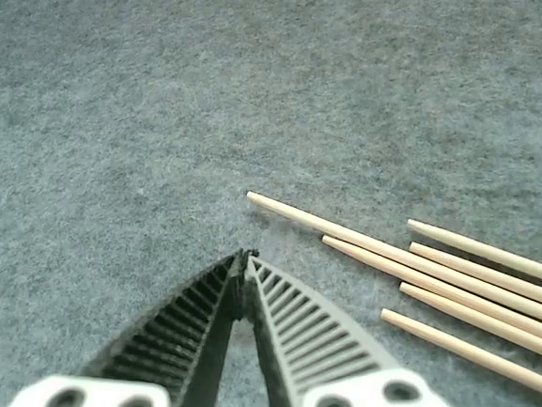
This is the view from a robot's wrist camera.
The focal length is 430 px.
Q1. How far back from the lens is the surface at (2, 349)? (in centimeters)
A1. 19.1

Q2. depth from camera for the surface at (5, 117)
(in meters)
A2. 0.265

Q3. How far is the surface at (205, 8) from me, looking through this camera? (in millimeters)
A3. 297

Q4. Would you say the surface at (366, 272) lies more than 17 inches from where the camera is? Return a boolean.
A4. False

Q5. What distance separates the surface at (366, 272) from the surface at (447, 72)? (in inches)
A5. 5.2

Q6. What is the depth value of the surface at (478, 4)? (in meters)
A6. 0.274

